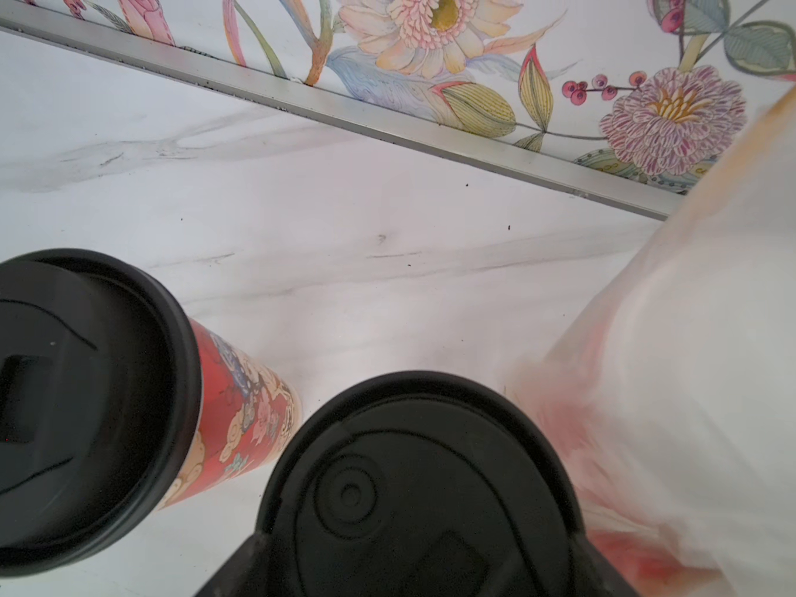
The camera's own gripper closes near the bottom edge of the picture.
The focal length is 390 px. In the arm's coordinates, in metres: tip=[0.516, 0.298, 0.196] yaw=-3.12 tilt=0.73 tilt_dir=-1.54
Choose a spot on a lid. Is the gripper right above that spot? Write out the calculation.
Lid: at (422, 511)
Spot straight below the gripper: (417, 561)
Error right in the picture ≈ 0.001 m
Error up in the picture ≈ 0.011 m
Picture right, in the arm's axes = (cos(yaw), sin(yaw)) = (cos(-3.12), sin(-3.12)) = (-1.000, -0.022)
Picture up, in the arm's axes = (-sin(yaw), cos(yaw)) = (0.022, -1.000)
Move = error right × picture right + error up × picture up = 0.001 × (-1.000, -0.022) + 0.011 × (0.022, -1.000) = (-0.001, -0.011) m
New position = tip + move = (0.516, 0.298) + (-0.001, -0.011) = (0.515, 0.287) m
Distance to move = √((-0.001)² + (-0.011)²) = 0.011 m
Lined up (within 0.02 m)? 0.011 < 0.02, so yes
